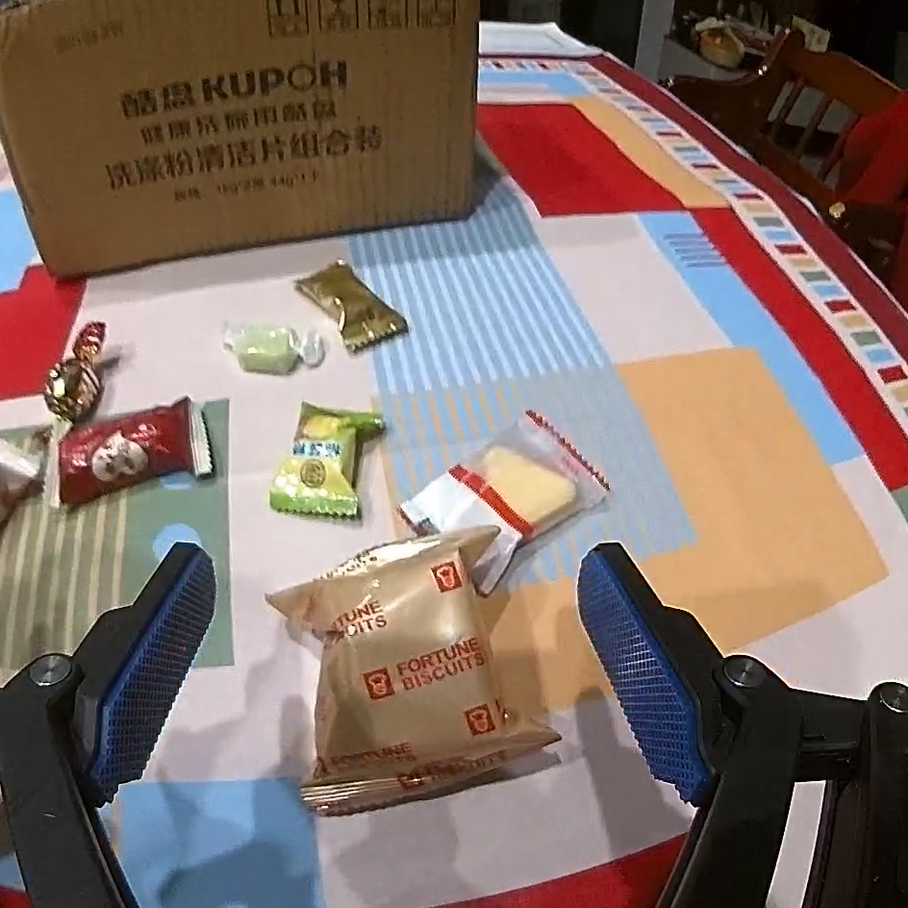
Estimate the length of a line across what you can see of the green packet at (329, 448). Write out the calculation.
True size: about 3.7 cm
Edge pixels: (311, 513), (340, 411)
Size in the image = sqrt((340 - 311)^2 + (513 - 411)^2) = 106 px
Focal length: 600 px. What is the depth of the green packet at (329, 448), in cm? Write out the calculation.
Distance = focal length * true size / size in the image = 600 * 3.7 / 106 = 20.9 cm
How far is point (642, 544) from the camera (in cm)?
18.3
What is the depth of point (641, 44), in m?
2.269
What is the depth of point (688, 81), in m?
0.650
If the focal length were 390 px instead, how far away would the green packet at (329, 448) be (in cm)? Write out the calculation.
Distance = focal length * true size / size in the image = 390 * 3.7 / 106 = 13.6 cm
